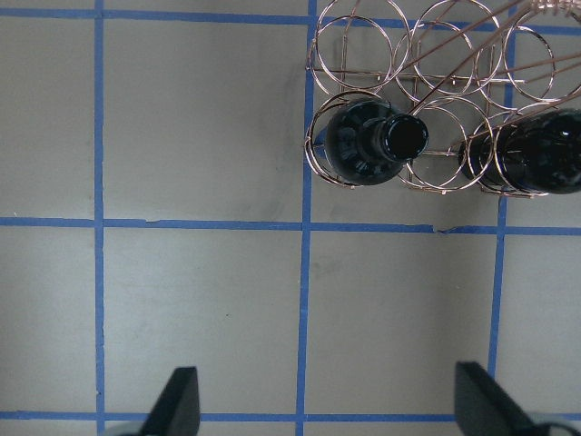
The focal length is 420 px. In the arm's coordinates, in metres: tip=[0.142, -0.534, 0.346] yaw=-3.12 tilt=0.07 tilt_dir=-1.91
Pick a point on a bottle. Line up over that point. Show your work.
Bottle: pixel (372, 138)
Where the gripper would land: (296, 259)
Error right in the image ≈ 0.044 m
Error up in the image ≈ 0.107 m
Image right, in the arm's axes = (cos(yaw), sin(yaw)) = (cos(-3.12), sin(-3.12)) = (-1.000, -0.022)
Image up, in the arm's axes = (-sin(yaw), cos(yaw)) = (0.022, -1.000)
Move = error right * image right + error up * image up = 0.044 * (-1.000, -0.022) + 0.107 * (0.022, -1.000) = (-0.042, -0.108) m
Target = tip + move = (0.142, -0.534) + (-0.042, -0.108) = (0.100, -0.642) m
Distance to move = sqrt((-0.042)^2 + (-0.108)^2) = 0.116 m
Already lined up (within 0.02 m)? 0.116 >= 0.02, so no
